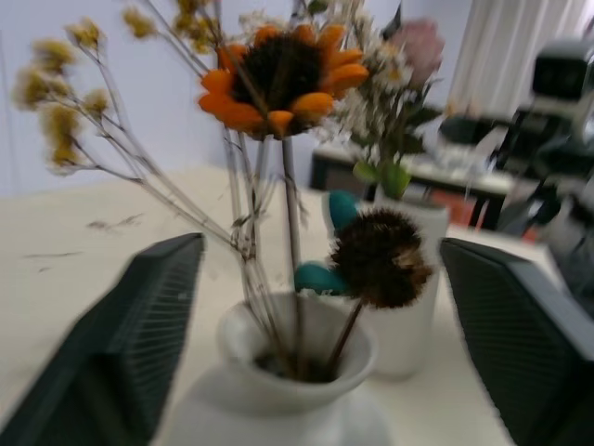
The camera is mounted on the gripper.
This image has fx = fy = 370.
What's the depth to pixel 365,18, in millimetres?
286 mm
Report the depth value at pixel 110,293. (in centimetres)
6.8 cm
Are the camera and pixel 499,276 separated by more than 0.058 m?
Yep
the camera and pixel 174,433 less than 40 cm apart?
Yep
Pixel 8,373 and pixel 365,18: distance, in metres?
0.377 m
